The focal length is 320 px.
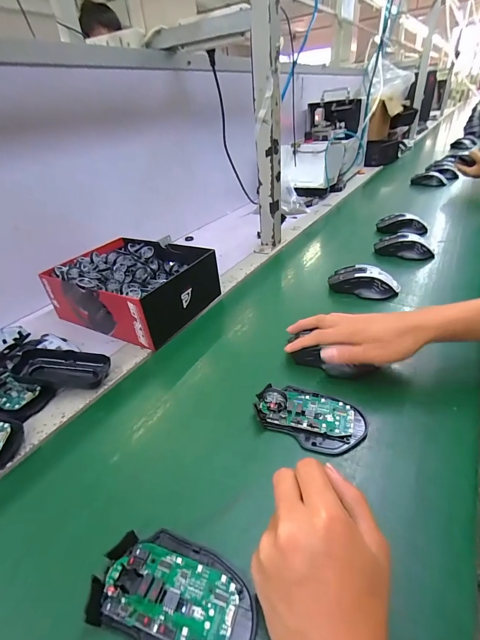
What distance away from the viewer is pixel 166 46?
68.7 centimetres

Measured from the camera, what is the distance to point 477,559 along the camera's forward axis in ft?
0.786

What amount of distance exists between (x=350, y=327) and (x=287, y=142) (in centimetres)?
103.2

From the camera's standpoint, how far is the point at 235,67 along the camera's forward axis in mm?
843

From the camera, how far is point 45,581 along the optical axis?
0.897 ft

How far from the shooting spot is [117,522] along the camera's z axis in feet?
1.042

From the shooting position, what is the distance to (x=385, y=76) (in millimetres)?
1641

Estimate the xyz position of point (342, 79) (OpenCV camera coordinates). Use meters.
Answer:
(0.497, -1.162, 1.546)

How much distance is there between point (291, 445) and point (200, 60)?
876 millimetres

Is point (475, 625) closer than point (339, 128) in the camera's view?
Yes

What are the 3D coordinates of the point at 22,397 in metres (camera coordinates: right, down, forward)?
(-0.267, 0.095, 0.394)

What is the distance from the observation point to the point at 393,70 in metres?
1.694

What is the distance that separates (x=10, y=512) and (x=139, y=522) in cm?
11.9

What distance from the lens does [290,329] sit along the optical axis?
0.455 m

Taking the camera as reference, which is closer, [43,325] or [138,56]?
[43,325]

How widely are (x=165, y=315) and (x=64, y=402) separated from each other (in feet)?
0.747

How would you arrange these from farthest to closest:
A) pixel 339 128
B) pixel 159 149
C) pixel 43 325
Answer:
pixel 339 128 > pixel 159 149 > pixel 43 325

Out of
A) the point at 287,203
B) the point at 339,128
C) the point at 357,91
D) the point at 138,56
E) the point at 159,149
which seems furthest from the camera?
the point at 357,91

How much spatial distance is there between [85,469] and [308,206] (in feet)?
3.078

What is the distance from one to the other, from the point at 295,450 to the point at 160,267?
0.423 m

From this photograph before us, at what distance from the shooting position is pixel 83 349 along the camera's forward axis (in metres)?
0.505

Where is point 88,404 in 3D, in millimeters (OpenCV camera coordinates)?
(-188, 105, 397)
